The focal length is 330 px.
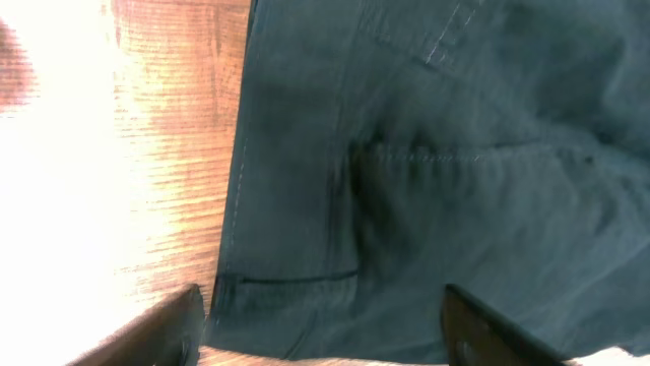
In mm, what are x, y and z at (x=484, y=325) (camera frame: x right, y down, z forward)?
(34, 30, 70)

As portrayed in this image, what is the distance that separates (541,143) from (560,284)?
0.116 meters

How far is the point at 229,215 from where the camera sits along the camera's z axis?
148 millimetres

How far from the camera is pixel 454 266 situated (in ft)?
0.690

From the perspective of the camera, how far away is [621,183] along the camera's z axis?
0.863 feet

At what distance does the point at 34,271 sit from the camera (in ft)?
0.398

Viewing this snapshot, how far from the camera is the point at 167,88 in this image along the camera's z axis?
130 mm

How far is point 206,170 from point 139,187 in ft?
0.087

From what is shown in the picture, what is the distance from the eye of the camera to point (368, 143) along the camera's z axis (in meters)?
0.172

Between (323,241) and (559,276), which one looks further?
(559,276)

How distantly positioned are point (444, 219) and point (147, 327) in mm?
173

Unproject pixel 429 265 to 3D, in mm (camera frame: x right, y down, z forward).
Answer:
(63, 50, 200)

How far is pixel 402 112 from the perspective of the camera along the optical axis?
178 mm

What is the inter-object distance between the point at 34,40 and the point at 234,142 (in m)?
0.074

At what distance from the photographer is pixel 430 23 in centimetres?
17.6

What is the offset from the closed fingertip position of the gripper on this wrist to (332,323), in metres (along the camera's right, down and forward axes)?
(0.005, 0.042, 0.083)

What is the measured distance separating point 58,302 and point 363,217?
0.446 feet

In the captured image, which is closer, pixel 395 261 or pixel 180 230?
pixel 180 230

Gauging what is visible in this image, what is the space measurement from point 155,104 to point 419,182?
5.47 inches

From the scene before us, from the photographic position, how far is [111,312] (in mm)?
134

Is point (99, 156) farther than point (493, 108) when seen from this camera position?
No

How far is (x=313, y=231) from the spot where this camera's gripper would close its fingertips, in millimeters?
70

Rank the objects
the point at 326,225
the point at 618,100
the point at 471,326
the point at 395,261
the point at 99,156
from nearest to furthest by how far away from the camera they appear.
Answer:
the point at 471,326 < the point at 99,156 < the point at 326,225 < the point at 395,261 < the point at 618,100

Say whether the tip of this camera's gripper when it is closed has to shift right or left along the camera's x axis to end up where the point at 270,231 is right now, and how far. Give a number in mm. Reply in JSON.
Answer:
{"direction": "left", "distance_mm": 25}

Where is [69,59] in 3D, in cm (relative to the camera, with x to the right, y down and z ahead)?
(-9.1, -4.4, 11.6)

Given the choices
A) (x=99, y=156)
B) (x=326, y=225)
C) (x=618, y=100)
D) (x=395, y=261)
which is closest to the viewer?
(x=99, y=156)

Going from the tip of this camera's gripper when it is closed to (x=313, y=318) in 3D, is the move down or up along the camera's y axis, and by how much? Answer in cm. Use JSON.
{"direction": "down", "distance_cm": 3.7}
